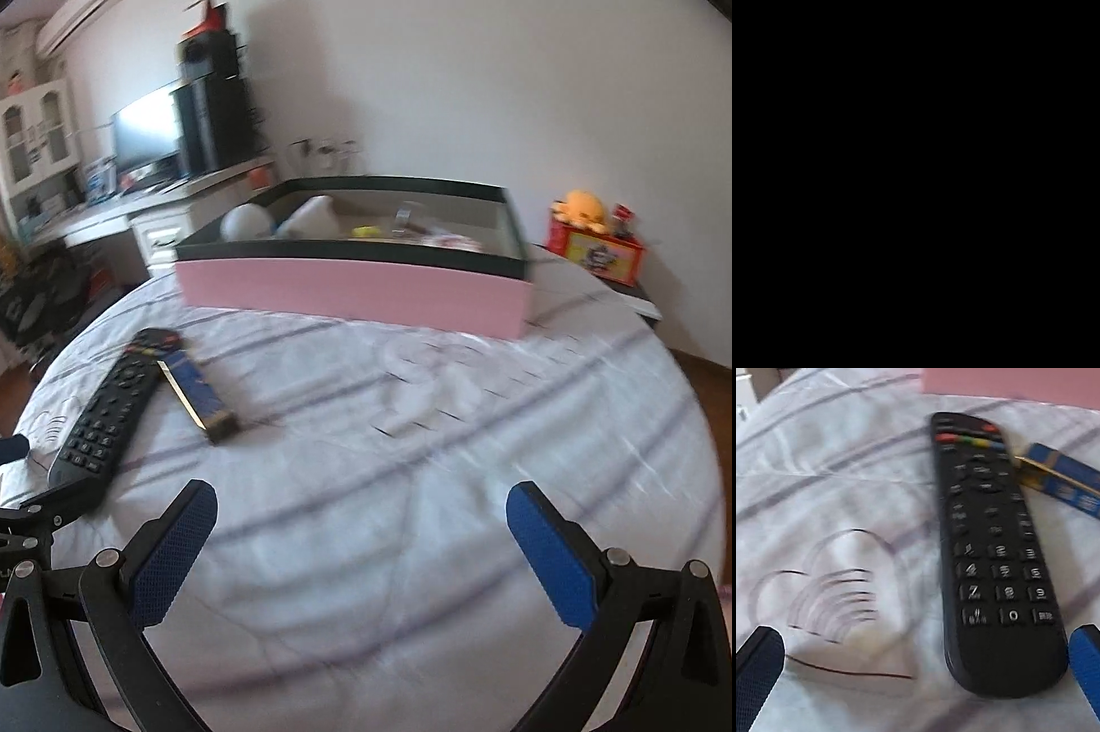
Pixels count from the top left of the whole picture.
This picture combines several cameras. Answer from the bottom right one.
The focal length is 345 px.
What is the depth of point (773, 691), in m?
0.103
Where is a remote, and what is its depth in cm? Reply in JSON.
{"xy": [990, 548], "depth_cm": 12.6}
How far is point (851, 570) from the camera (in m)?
0.132
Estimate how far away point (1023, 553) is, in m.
0.126
